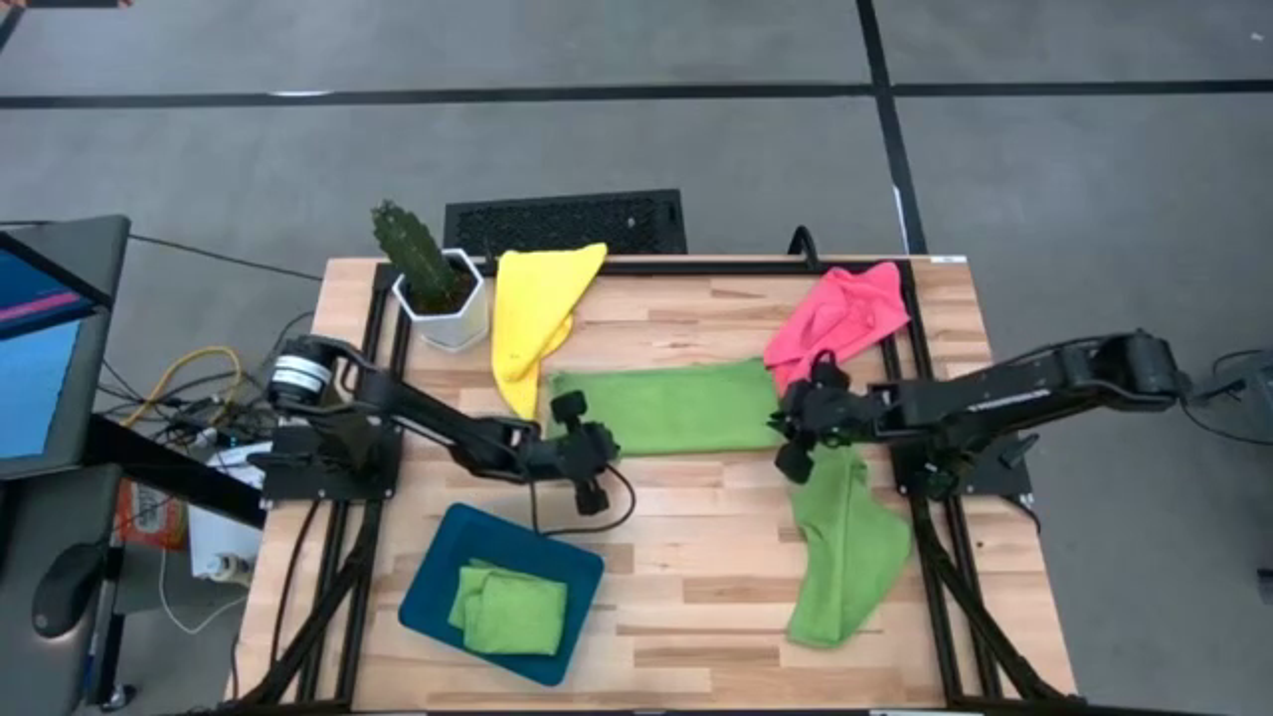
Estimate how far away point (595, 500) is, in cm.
93.1
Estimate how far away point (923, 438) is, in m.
0.811
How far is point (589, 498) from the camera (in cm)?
93.5
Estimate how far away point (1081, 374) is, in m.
0.698
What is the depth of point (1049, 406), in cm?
79.1
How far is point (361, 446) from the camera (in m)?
0.894
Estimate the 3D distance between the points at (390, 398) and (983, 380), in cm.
69.7
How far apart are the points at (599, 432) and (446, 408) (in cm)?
22.5
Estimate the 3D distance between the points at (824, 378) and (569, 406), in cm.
39.1
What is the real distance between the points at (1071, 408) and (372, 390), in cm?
82.5
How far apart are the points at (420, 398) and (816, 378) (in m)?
0.577
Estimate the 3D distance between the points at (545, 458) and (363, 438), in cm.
28.1
